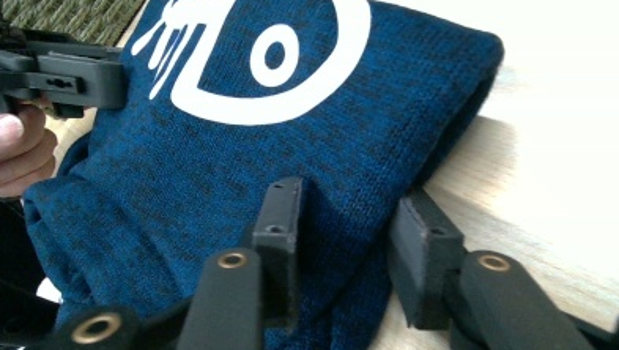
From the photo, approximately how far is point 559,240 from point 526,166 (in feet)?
0.073

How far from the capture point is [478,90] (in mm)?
100

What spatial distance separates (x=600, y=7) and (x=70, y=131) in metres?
0.368

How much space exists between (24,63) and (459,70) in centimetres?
20.5

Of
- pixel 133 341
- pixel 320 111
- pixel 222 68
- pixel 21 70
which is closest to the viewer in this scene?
pixel 133 341

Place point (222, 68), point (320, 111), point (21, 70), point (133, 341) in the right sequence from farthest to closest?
1. point (21, 70)
2. point (222, 68)
3. point (320, 111)
4. point (133, 341)

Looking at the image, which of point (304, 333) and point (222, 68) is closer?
point (304, 333)

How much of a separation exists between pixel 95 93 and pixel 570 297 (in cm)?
21.3

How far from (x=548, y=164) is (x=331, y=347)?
0.078 m

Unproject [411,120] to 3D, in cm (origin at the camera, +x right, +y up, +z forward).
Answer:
(2.9, 1.5, 9.7)

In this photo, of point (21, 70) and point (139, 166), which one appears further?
point (21, 70)

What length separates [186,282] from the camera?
0.109m

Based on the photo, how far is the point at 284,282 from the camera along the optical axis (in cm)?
7.3

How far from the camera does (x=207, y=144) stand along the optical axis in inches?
5.49

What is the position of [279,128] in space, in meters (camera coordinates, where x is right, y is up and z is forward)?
(-0.010, 0.015, 0.109)

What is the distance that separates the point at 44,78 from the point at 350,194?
181 mm

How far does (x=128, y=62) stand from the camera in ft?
0.639

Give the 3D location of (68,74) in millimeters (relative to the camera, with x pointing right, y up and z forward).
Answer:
(-125, 52, 177)

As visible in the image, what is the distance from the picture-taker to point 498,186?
100mm

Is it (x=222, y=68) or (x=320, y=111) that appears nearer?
(x=320, y=111)

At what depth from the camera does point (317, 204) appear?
3.62 inches

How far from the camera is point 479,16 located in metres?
0.125

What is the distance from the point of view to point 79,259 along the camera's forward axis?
0.128 metres
